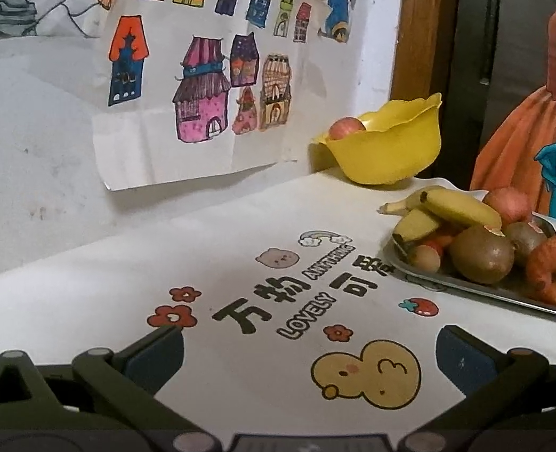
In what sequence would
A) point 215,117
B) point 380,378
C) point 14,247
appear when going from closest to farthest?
point 380,378 → point 14,247 → point 215,117

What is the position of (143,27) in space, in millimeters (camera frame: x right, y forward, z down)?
(-121, 302, -173)

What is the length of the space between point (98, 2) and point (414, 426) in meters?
0.357

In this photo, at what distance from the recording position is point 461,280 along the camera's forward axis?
0.320 m

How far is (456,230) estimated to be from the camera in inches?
13.76

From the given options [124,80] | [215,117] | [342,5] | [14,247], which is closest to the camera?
[14,247]

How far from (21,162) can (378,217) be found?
0.384 m

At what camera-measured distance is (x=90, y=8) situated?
252mm

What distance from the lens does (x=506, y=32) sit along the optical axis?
2.467 ft

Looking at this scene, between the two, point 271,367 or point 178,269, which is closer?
point 271,367

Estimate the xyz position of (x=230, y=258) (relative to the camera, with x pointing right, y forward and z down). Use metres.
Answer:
(-0.040, 0.324, 0.027)

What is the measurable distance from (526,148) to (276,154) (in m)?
0.684

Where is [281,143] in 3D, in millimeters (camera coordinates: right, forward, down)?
(4, 547, -115)

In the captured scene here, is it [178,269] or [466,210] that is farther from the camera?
[466,210]

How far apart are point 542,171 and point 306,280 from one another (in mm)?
852

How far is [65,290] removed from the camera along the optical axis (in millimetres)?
245

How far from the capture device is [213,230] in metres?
0.375

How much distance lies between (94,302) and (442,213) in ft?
0.973

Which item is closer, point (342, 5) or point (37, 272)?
point (37, 272)

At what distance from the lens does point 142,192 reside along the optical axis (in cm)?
35.4

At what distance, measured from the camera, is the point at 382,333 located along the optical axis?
0.243 m

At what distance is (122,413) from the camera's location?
0.065 m

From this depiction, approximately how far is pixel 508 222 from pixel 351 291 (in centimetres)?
23.3
